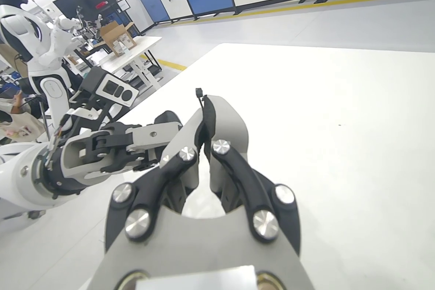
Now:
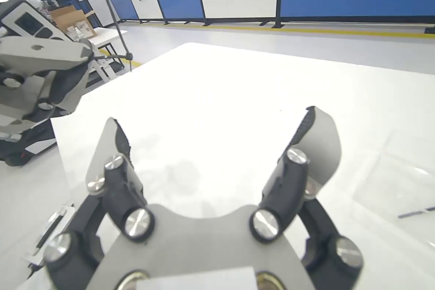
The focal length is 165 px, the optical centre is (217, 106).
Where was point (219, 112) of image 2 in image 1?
[267, 127]
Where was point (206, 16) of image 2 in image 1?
[236, 3]
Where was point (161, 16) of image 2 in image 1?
[191, 13]
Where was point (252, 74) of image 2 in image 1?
[301, 78]
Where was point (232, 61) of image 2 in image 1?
[274, 62]
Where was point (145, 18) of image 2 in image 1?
[175, 17]
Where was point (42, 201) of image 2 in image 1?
[113, 190]
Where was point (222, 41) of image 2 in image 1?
[254, 29]
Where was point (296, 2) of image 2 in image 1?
out of view
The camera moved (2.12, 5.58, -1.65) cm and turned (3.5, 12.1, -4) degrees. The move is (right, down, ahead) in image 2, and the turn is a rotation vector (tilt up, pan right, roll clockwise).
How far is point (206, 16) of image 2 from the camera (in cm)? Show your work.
Same point in image 1: (236, 3)
Lens distortion: small
Without the rotation = (236, 3) rotated by (-3.5, -12.1, 4) degrees = (208, 17)
Parallax in x = 208 − 206 = 2 px, too small to triangulate
Depth by eye ≈ 311.2 cm
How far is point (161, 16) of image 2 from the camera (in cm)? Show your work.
Same point in image 1: (191, 13)
Lens distortion: small
Without the rotation = (191, 13) rotated by (-3.5, -12.1, 4) degrees = (162, 19)
Parallax in y = 19 − 16 = 3 px, too small to triangulate
Depth by eye ≈ 379.8 cm
